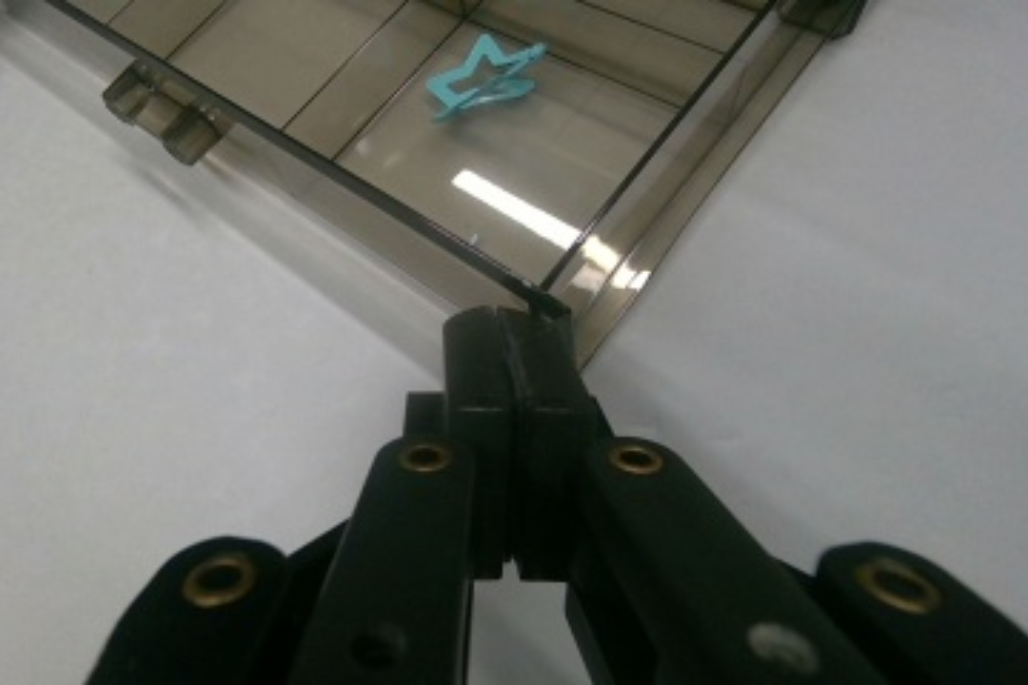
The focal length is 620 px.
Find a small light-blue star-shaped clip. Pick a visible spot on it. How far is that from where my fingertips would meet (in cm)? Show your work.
Where the fingertips would meet: at (493, 378), depth ≈ 11.2 cm
Small light-blue star-shaped clip: at (501, 87), depth ≈ 15.1 cm
Ahead = object depth − fingertip depth = 15.1 − 11.2 = 3.9 cm
Right of the fingertips ≈ 0.5 cm
Down from the fingertips ≈ -6.9 cm
Total distance = √(ahead² + right² + down²) = √(3.9² + 0.5² + (-6.9)²) = 7.9 cm
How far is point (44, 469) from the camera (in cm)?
13.3
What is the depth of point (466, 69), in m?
0.15
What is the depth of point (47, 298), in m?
0.15
